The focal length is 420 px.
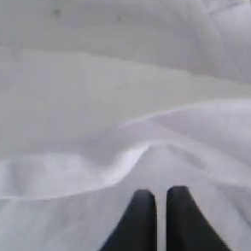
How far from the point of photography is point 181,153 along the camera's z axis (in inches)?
6.46

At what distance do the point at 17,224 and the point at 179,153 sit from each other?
0.074m

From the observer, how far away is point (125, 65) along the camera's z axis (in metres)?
0.177

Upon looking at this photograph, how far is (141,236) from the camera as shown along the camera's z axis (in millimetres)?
90

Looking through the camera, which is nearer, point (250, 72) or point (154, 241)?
point (154, 241)

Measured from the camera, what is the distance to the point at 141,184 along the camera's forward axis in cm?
16.8

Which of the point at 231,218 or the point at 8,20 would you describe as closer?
the point at 231,218

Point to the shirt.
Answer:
(58, 89)

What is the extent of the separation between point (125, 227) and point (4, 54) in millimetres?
119

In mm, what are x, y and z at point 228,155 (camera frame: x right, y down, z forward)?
(39, 12, 159)

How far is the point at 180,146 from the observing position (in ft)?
0.536

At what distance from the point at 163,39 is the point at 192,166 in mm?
55

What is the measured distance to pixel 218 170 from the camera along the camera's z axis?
0.159 meters

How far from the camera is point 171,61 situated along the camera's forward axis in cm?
17.4

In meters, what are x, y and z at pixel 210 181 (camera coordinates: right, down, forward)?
(0.033, 0.022, 0.161)

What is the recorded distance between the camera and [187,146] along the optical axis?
0.533ft

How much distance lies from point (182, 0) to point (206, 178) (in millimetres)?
75

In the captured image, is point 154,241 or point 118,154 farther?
point 118,154
